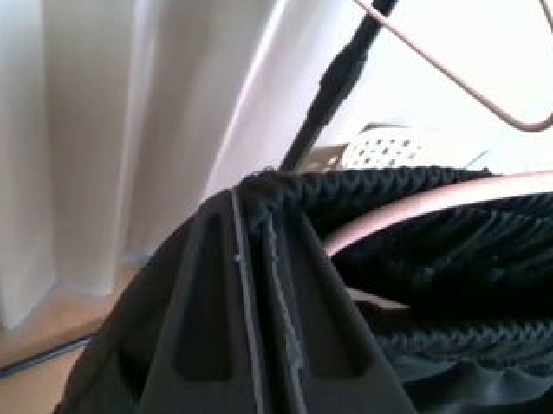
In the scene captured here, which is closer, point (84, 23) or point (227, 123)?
point (84, 23)

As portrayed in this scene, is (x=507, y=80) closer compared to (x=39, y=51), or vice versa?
(x=39, y=51)

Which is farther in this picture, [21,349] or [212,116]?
[21,349]

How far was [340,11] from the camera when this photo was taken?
873 millimetres

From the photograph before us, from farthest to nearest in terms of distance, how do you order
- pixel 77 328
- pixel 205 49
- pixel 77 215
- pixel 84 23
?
pixel 77 328, pixel 77 215, pixel 205 49, pixel 84 23

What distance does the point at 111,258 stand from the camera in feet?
3.561

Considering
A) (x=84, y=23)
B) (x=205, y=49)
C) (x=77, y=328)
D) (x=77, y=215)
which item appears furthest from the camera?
(x=77, y=328)

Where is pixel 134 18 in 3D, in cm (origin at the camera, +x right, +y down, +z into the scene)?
(-15.4, -20.3, 60.1)

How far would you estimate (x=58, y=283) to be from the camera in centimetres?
117.3

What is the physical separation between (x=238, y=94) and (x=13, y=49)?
0.362 metres

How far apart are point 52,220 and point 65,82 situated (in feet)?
1.182

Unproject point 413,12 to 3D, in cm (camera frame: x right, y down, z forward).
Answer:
(20.9, -30.3, 93.3)

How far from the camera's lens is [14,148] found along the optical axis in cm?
68.9

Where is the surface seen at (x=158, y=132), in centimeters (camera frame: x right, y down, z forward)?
(-19.5, -12.1, 91.1)

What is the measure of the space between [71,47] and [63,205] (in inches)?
14.26

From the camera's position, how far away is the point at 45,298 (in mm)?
1199

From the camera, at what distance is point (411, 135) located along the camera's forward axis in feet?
4.392

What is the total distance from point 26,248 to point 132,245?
327 millimetres

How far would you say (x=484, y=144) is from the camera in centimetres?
150.4

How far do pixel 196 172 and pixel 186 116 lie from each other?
15.0cm

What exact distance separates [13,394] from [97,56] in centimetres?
77.6

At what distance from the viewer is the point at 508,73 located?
4.010 ft

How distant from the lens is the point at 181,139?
93.1 cm
